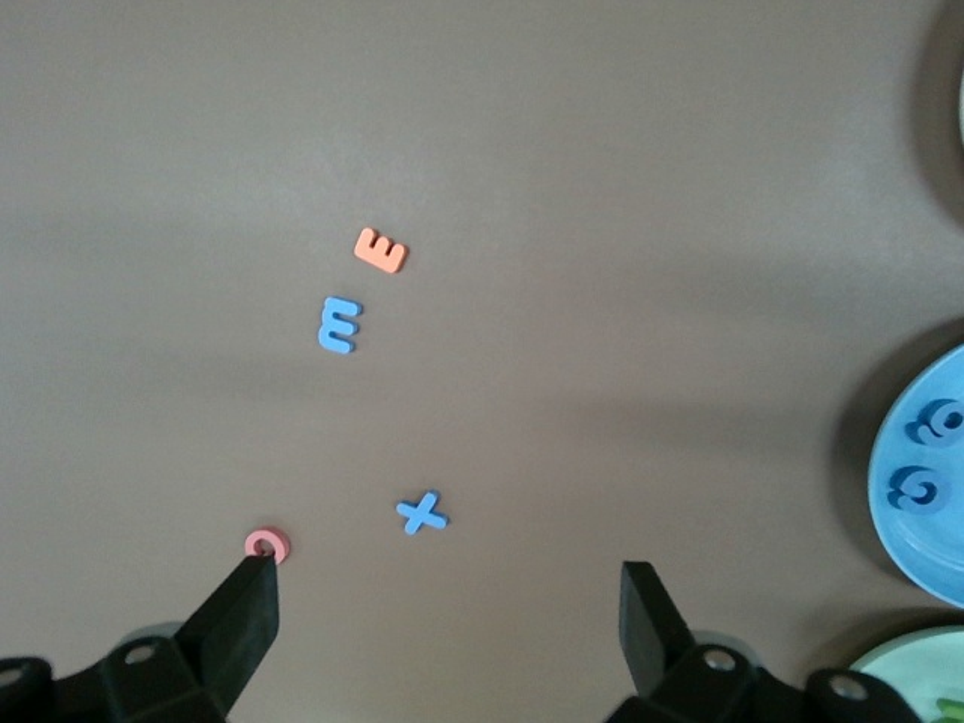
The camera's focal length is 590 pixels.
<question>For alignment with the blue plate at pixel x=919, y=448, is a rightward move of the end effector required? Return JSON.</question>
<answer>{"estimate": true}</answer>
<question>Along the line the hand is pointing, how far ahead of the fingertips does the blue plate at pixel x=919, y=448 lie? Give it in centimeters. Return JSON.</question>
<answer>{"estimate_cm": 21.5}</answer>
